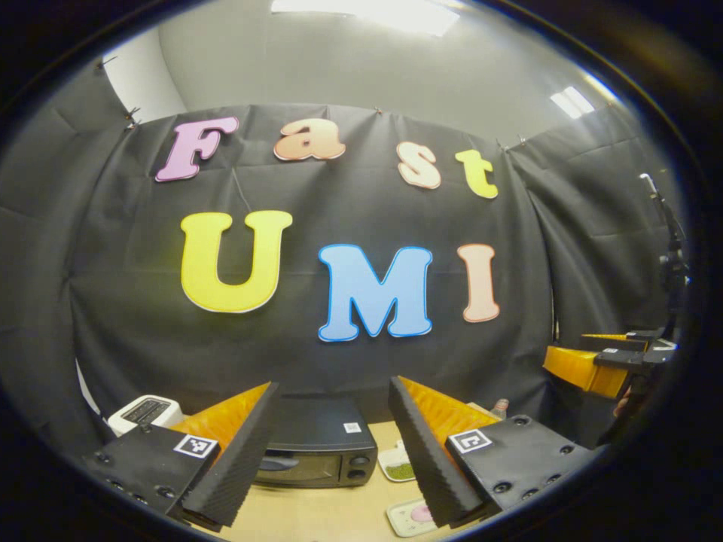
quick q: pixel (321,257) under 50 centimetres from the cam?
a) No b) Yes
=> a)
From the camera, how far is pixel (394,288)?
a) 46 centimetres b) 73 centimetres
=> b)
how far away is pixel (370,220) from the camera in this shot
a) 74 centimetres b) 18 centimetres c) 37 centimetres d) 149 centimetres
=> a)
